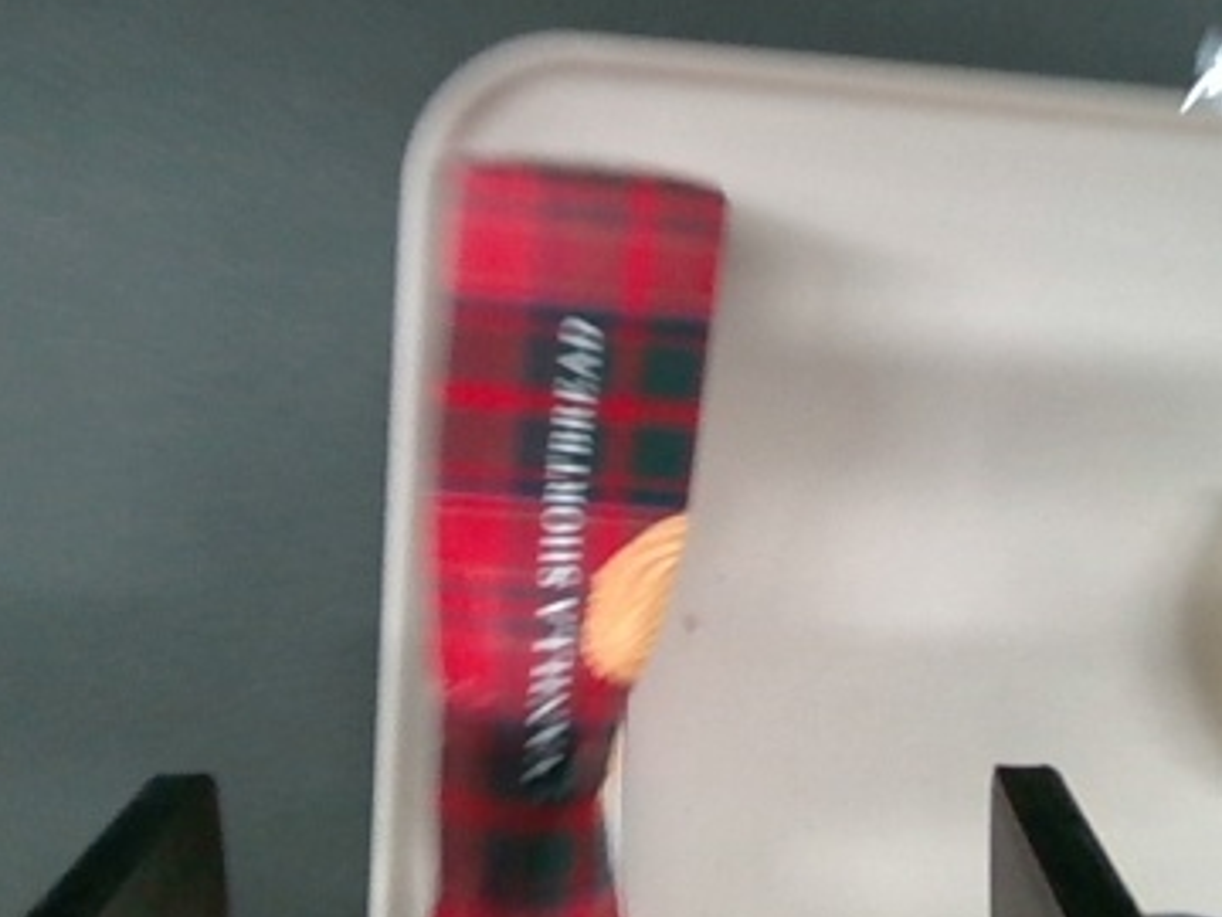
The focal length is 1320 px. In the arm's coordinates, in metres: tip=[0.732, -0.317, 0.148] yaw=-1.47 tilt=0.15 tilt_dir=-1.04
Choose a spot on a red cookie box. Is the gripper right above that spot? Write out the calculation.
Red cookie box: pixel (568, 633)
Spot straight below the gripper: (581, 687)
Offset right in the image ≈ -0.002 m
Offset up in the image ≈ 0.009 m
Image right, in the arm's axes = (cos(yaw), sin(yaw)) = (cos(-1.47), sin(-1.47)) = (0.101, -0.995)
Image up, in the arm's axes = (-sin(yaw), cos(yaw)) = (0.995, 0.101)
Move = offset right × image right + offset up × image up = -0.002 × (0.101, -0.995) + 0.009 × (0.995, 0.101) = (0.009, 0.003) m
Target = tip + move = (0.732, -0.317) + (0.009, 0.003) = (0.741, -0.314) m
Length of the move = √(0.009² + 0.003²) = 0.009 m
Lined up (within 0.02 m)? 0.009 < 0.02, so yes
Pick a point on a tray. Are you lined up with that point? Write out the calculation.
Tray: pixel (989, 378)
Spot straight below the gripper: (581, 687)
Offset right in the image ≈ 0.102 m
Offset up in the image ≈ 0.032 m
Image right, in the arm's axes = (cos(yaw), sin(yaw)) = (cos(-1.47), sin(-1.47)) = (0.101, -0.995)
Image up, in the arm's axes = (-sin(yaw), cos(yaw)) = (0.995, 0.101)
Move = offset right × image right + offset up × image up = 0.102 × (0.101, -0.995) + 0.032 × (0.995, 0.101) = (0.042, -0.098) m
Target = tip + move = (0.732, -0.317) + (0.042, -0.098) = (0.774, -0.415) m
Length of the move = √(0.042² + (-0.098)²) = 0.107 m
Lined up (within 0.02 m)? 0.107 ≥ 0.02, so no
